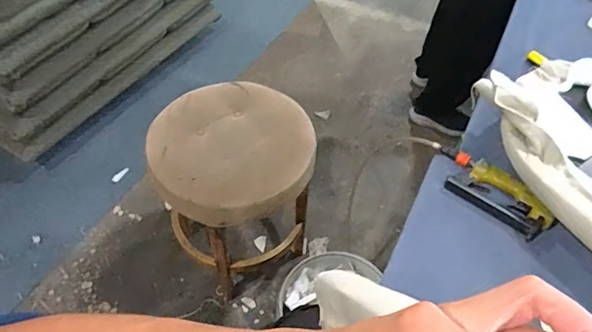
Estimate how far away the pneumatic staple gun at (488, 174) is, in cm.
89.4
